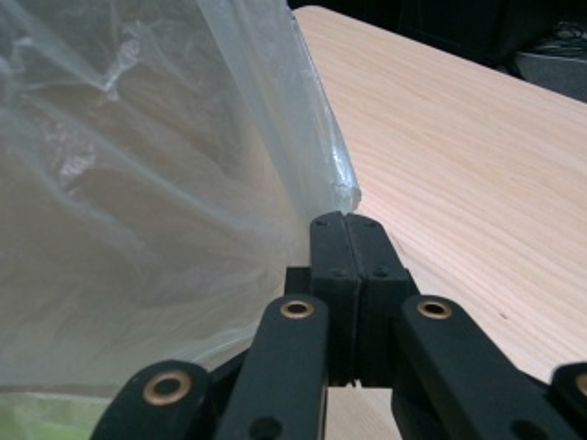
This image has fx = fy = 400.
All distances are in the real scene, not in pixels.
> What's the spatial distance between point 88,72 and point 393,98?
roughly 14.1 in
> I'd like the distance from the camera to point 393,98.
roughly 18.2 in
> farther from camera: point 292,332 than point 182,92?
no
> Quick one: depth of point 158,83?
roughly 7.3 in
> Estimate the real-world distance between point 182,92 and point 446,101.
roughly 14.0 in
